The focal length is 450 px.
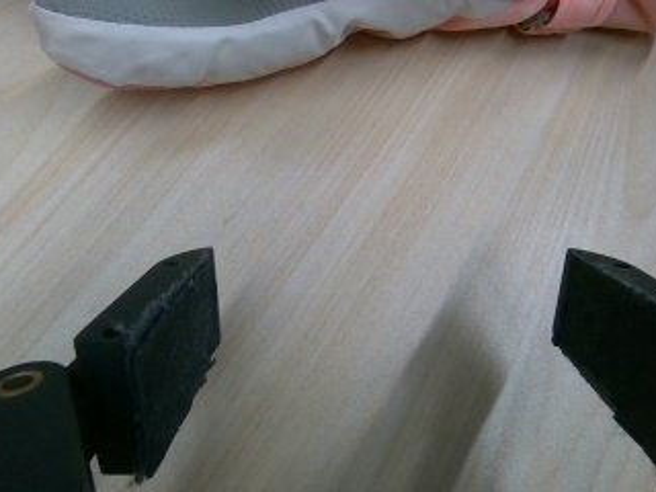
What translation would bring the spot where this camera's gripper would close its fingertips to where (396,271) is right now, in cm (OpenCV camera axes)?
(0.4, -0.1, 0.8)

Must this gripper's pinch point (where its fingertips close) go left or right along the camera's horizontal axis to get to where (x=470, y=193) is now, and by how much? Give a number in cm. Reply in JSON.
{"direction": "right", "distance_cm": 2.8}

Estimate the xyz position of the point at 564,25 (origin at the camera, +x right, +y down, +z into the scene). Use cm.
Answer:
(7.7, -7.2, 14.0)

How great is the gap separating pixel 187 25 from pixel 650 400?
0.13 metres

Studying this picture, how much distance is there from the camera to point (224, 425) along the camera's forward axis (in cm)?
10.4

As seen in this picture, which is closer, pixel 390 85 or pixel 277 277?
pixel 277 277

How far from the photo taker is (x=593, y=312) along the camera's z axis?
82 mm

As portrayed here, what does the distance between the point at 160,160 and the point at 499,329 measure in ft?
0.34

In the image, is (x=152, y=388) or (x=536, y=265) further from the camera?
(x=536, y=265)

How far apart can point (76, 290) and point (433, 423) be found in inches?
3.67

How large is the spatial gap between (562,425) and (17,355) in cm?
13.3

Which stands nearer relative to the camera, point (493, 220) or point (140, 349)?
point (140, 349)

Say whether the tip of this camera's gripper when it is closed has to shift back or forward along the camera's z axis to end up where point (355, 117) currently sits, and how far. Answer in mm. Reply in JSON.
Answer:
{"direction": "forward", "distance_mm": 24}

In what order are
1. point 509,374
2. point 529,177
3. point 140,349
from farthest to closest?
point 529,177 > point 509,374 > point 140,349

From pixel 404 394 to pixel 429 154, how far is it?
70 millimetres

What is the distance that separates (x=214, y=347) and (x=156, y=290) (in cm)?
2.3

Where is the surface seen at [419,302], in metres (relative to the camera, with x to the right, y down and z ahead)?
(0.024, 0.015, 0.118)

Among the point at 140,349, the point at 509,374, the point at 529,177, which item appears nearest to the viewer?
the point at 140,349

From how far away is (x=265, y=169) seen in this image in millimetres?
128

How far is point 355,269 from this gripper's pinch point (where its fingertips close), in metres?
0.01

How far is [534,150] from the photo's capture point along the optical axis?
0.456 feet

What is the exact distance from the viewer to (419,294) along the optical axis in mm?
119

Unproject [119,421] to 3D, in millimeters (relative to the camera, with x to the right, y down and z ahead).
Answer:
(-29, 25, 63)

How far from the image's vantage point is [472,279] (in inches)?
4.79

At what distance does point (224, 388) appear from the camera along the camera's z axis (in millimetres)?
106

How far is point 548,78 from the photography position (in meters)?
0.15

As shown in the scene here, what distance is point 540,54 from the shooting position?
0.15 meters
